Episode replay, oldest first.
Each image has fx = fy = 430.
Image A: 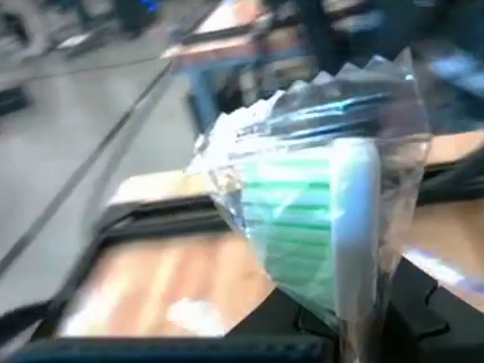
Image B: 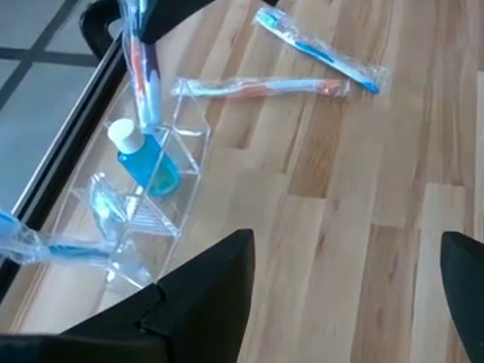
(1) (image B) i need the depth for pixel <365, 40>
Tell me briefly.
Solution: Roughly 47.9 centimetres from the viewpoint.
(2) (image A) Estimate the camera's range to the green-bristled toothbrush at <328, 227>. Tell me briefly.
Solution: About 6.9 centimetres from the camera.
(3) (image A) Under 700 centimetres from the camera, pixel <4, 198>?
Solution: yes
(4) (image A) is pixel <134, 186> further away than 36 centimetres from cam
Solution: yes
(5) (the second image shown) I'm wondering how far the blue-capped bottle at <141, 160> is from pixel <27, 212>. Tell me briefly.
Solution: Looks like 14.4 centimetres.
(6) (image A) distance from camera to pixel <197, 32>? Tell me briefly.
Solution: Somewhere near 169.8 centimetres.
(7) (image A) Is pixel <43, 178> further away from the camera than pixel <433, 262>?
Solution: yes
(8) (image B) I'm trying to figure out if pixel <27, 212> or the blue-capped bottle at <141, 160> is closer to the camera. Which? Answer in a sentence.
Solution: The blue-capped bottle at <141, 160> is the nearer one.
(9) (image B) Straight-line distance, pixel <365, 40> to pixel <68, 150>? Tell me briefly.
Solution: 35.0 centimetres or so.
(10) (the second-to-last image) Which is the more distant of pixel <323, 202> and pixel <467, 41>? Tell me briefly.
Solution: Looks like pixel <467, 41>.
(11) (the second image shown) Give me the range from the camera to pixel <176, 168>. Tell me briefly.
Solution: Roughly 43.1 centimetres.
